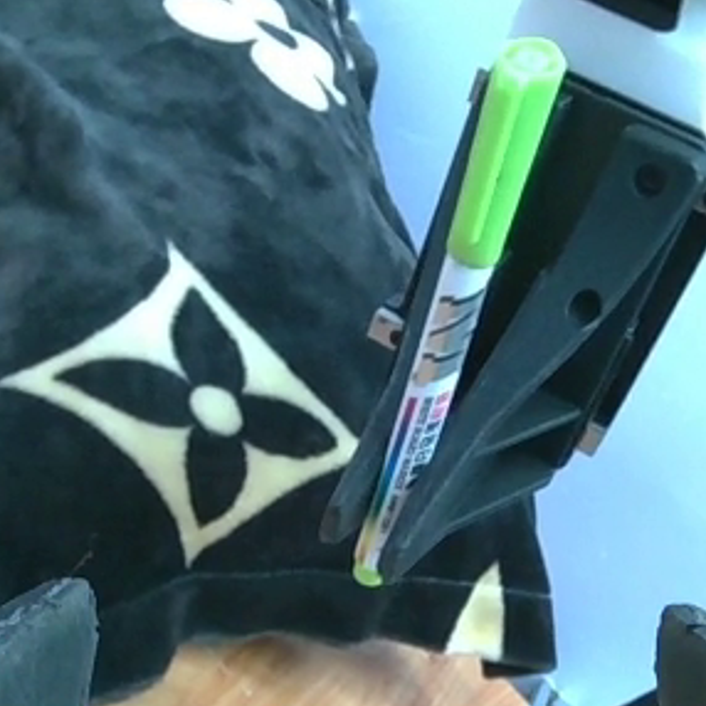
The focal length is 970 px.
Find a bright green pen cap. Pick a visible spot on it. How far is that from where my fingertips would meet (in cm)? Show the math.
Where the fingertips would meet: pixel (370, 615), depth ~ 14.9 cm
Bright green pen cap: pixel (527, 72), depth ~ 16.6 cm
Forward = object depth - fingertip depth = 16.6 - 14.9 = 1.7 cm
Right of the fingertips ~ 2.7 cm
Down from the fingertips ~ -9.2 cm
Distance = sqrt(forward**2 + right**2 + down**2) = sqrt(1.7**2 + 2.7**2 + (-9.2)**2) = 9.7 cm
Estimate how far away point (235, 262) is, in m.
0.44
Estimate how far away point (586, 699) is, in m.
0.83
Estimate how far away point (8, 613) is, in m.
0.13
